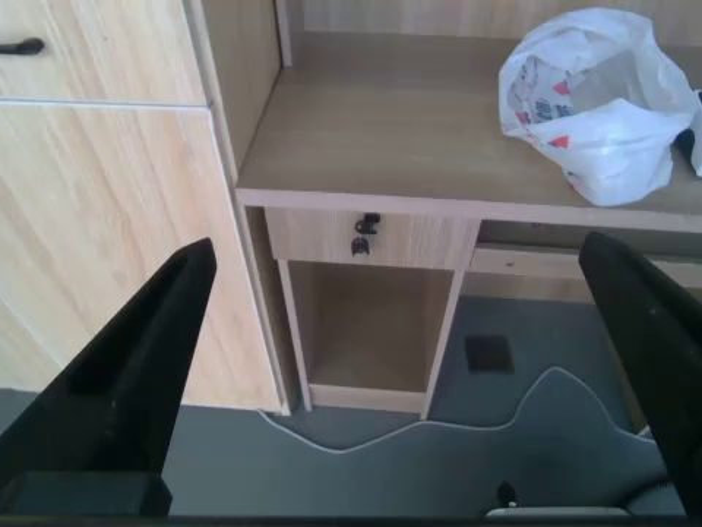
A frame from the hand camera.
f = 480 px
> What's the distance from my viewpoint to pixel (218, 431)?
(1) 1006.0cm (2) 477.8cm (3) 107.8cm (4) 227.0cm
(3)
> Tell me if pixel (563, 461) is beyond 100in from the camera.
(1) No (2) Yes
(1)
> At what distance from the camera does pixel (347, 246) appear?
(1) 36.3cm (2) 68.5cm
(2)
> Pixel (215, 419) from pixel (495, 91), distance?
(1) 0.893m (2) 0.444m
(1)
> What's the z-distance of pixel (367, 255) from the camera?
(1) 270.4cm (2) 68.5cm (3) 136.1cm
(2)
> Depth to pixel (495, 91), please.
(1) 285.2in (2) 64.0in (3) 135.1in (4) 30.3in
(4)
